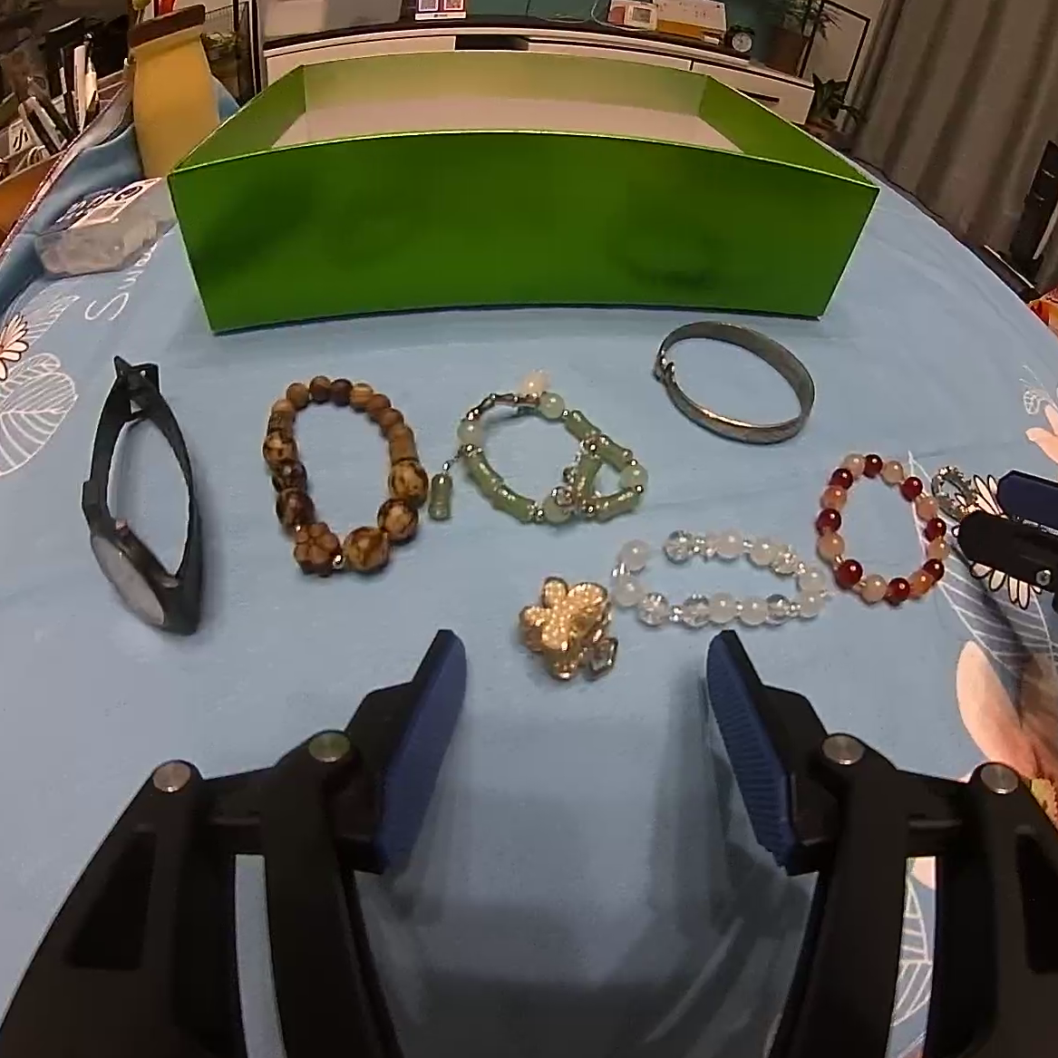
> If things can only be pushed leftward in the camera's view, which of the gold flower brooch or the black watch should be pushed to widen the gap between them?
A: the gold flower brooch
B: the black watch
B
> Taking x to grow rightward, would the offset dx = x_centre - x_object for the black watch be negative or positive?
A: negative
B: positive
B
